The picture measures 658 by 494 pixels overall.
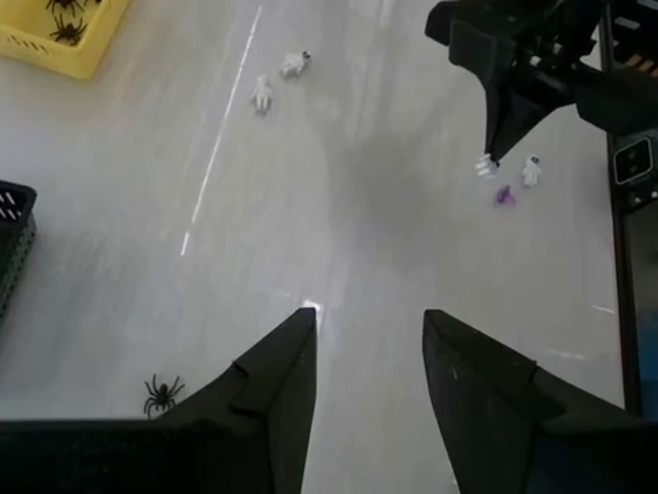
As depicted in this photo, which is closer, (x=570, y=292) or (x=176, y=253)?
(x=176, y=253)

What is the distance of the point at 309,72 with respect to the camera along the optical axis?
17.62 inches

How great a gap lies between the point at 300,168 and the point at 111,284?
0.621 feet

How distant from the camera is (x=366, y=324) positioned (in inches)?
15.14

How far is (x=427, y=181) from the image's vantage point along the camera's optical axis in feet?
1.451

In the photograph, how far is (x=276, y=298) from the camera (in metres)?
0.373

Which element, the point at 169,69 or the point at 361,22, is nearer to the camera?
the point at 169,69

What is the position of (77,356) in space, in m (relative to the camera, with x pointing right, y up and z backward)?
(-0.186, -0.081, -0.326)

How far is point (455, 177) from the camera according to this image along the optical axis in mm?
452

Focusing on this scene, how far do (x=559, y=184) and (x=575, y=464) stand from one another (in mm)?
496

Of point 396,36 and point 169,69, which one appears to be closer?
point 169,69

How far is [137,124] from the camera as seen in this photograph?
39.0 centimetres

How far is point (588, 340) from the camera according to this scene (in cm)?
43.4

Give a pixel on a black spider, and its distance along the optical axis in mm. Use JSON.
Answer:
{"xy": [165, 395], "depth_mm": 331}

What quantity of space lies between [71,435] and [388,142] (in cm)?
43.5

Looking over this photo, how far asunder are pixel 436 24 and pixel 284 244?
0.220 metres

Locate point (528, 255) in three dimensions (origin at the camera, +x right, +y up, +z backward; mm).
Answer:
(201, -9, -445)

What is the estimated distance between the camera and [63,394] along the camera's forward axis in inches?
12.47
